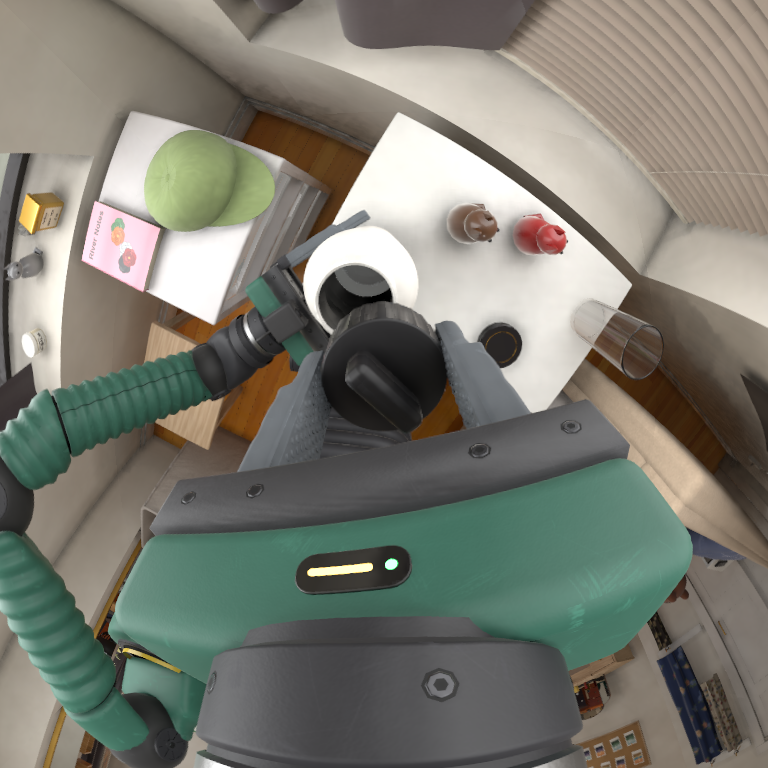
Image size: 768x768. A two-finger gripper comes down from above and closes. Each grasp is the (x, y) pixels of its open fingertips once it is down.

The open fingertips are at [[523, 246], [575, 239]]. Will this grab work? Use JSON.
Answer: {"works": true}

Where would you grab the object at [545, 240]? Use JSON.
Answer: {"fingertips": [[547, 261], [552, 216]]}

